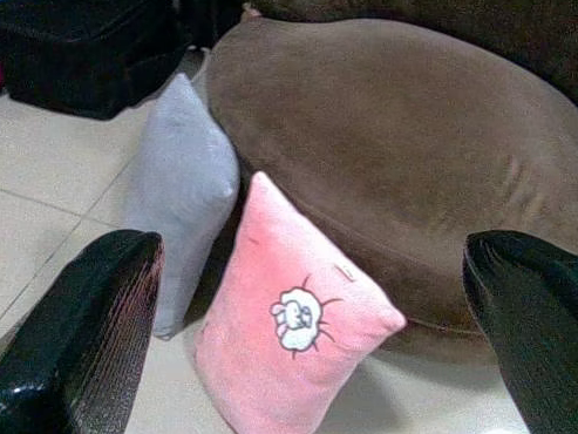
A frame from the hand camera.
Tell me how far into the scene point (40, 309) sits, measured from the camera. (in mm) Number only.
66
is point (427, 339) behind the pink pillow at (285, 368) depth-wise
Reply YES or NO.
YES.
the depth at point (383, 255) (mm)? Number only.
629
how far away is the brown sofa at (430, 141) from the camera in this shot
(in mm) Number only.
669
Of the two, point (194, 397) and point (344, 245), which is closest to the camera?
point (344, 245)
Work out how far point (575, 359) is from the camera's viewpoint. (in mm) Number only.
71
Calculate the distance from the pink pillow at (285, 368) to the brown sofa at (430, 141). (in mm) Number only.
367
Estimate the distance between the camera and point (314, 325). (in mm) Number only.
578
